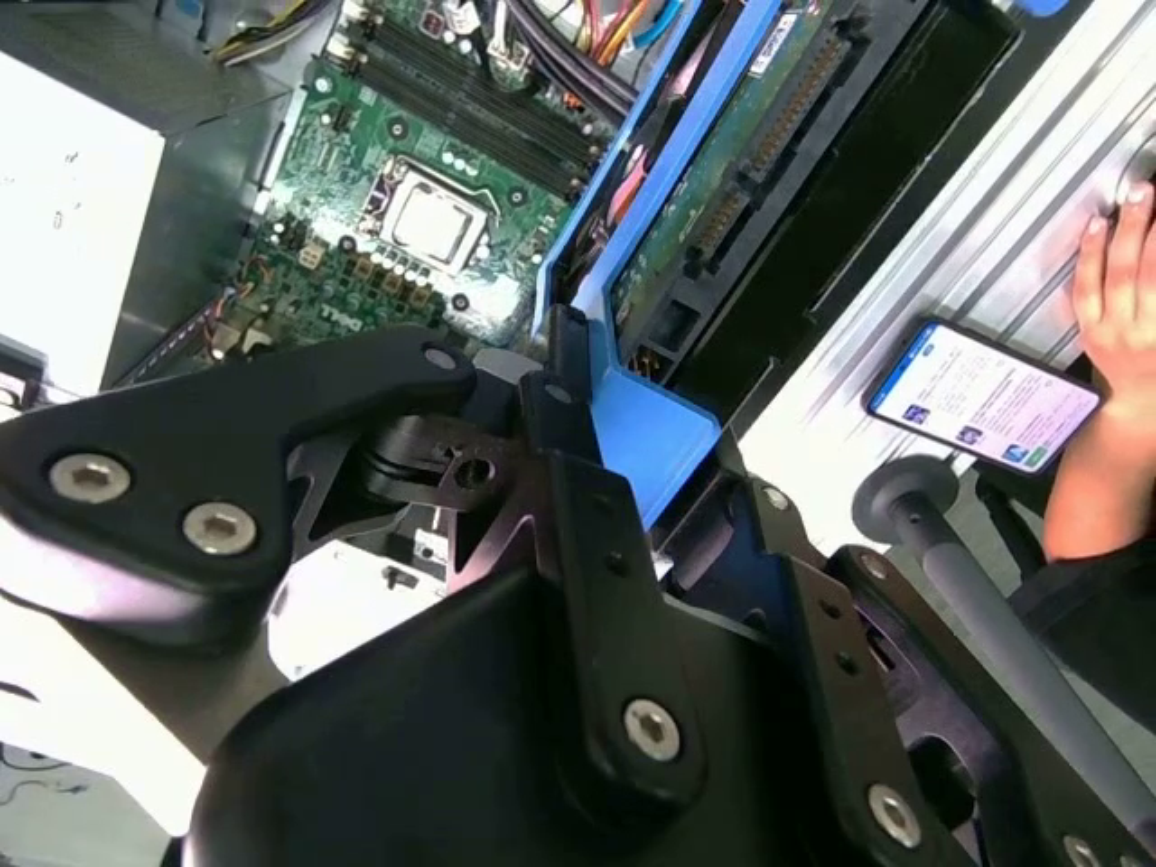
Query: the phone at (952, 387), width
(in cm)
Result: about 7.9 centimetres
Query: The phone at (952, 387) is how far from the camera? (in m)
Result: about 0.490 metres
